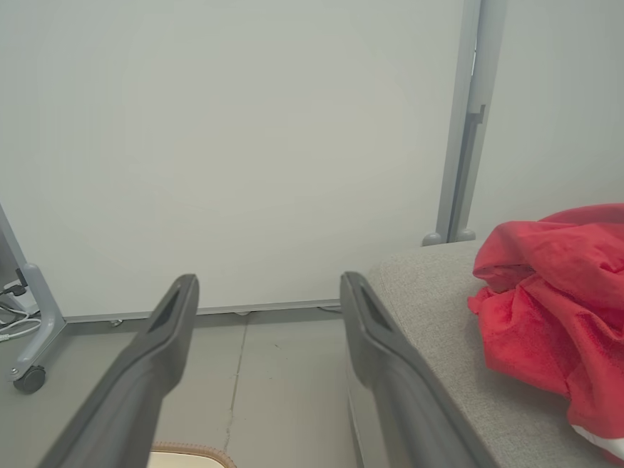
which is deeper the spot at pixel (536, 277) or the spot at pixel (420, 3)
The spot at pixel (420, 3)
Which lies at a shorter distance from the camera: the spot at pixel (483, 289) or the spot at pixel (3, 189)?
The spot at pixel (483, 289)
For this image, determine the depth of the spot at pixel (220, 133). A rough figure will do.
68 cm
What distance is there between the spot at pixel (3, 189) and the spot at pixel (420, 3)? A rough figure will do.
90 cm
what depth is the spot at pixel (407, 51) at
A rough figure will do.
67 cm
What is the depth value of the spot at pixel (40, 220)? A rough figure will do.
71 cm
